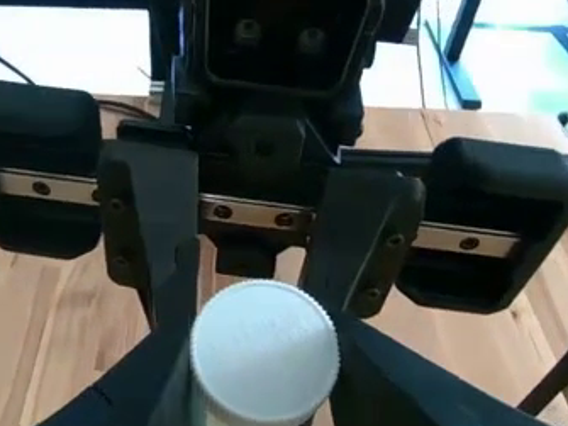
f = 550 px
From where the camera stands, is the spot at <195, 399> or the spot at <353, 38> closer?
The spot at <195, 399>
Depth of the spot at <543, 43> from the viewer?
2916 mm
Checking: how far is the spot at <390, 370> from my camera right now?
80 mm
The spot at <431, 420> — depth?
66 mm
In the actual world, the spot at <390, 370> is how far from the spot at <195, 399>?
34 mm
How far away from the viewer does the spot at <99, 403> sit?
65 mm
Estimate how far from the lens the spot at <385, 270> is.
163 mm
